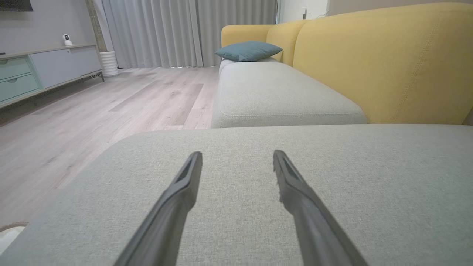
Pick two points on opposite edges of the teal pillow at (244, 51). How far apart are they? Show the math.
Actual size ≈ 61.9 cm
Edge pixels: (216, 54), (281, 48)
Size in the image = √((281 - 216)² + (54 - 48)²) = 65 px
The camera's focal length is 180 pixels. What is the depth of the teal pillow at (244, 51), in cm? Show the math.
Depth = focal length · actual size / size in the image = 180 · 61.9 / 65 = 171.4 cm
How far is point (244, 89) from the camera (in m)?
0.77
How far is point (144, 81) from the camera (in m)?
2.51
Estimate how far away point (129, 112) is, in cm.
153.5
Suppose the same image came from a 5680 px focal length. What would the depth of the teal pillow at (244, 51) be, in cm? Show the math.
Depth = focal length · actual size / size in the image = 5680 · 61.9 / 65 = 5409.1 cm
